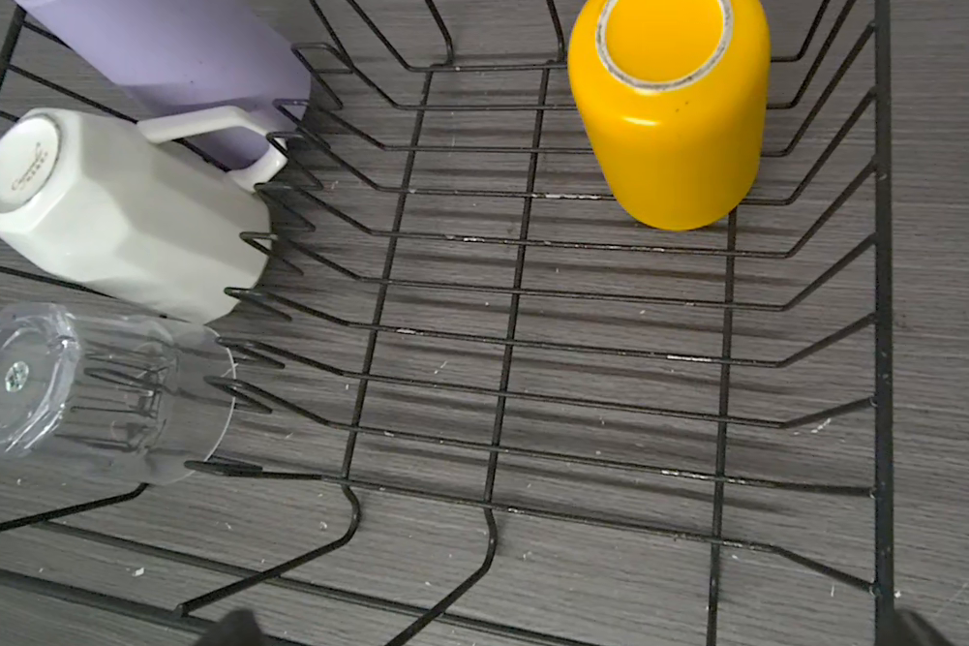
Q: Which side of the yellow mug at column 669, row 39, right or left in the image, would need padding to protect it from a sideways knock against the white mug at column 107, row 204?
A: left
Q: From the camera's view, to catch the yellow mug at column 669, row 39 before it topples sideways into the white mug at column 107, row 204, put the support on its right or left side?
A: left
